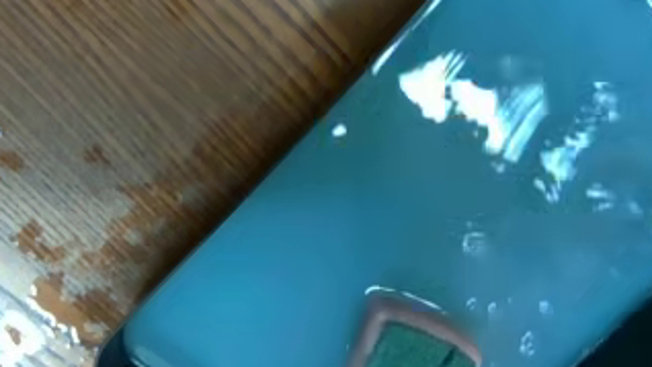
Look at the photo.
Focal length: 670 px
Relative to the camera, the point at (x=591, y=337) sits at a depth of 31.7 centimeters.
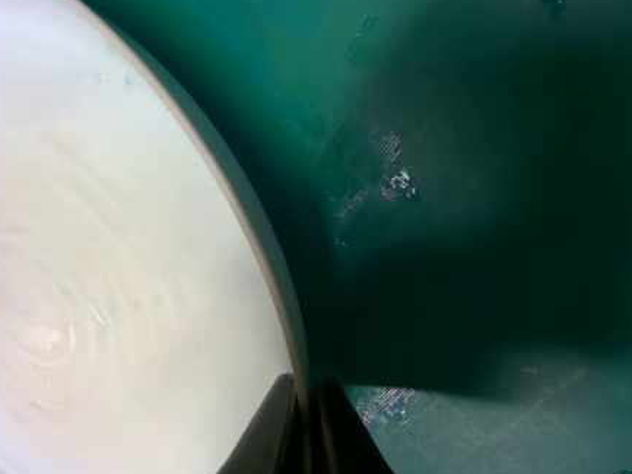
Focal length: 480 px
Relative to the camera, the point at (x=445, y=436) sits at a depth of 9.9 centimeters.
